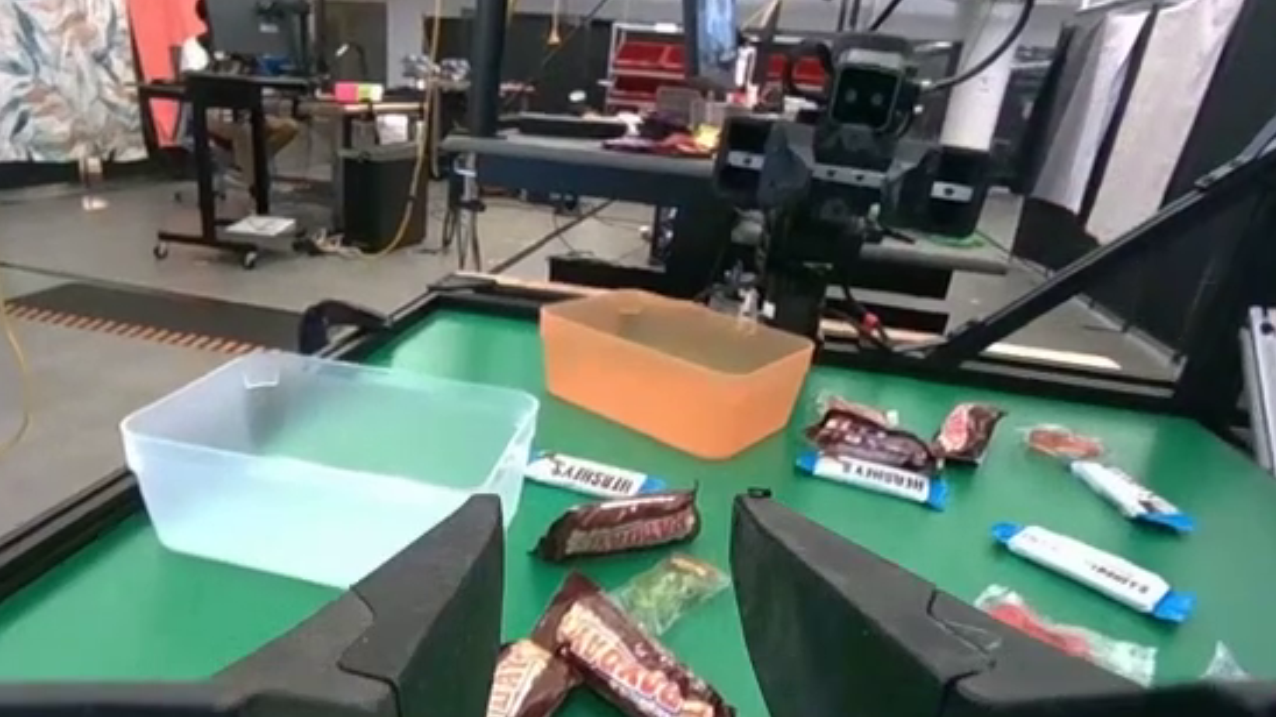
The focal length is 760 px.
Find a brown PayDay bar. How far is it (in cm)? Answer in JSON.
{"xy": [629, 669], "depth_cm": 29.4}
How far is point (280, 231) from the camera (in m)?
4.206
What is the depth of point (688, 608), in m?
0.363
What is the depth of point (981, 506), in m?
0.481
